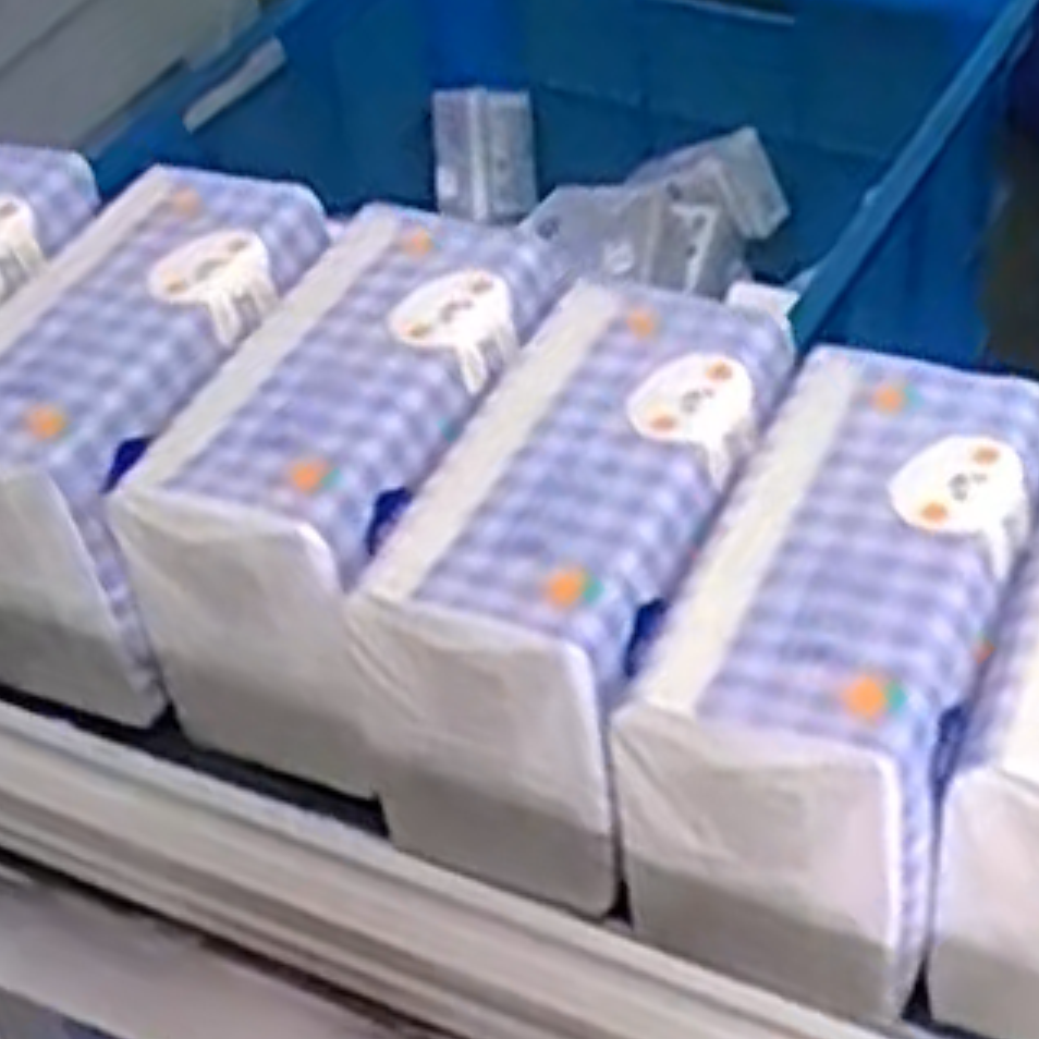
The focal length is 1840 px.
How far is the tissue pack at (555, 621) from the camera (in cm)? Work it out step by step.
Edge pixels: (635, 284), (444, 867)
Actual size ≈ 14.5 cm
Size in pixels = √((635 - 444)² + (867 - 284)²) = 613 px
Depth = focal length × actual size / size in pixels = 1840 × 14.5 / 613 = 43.5 cm
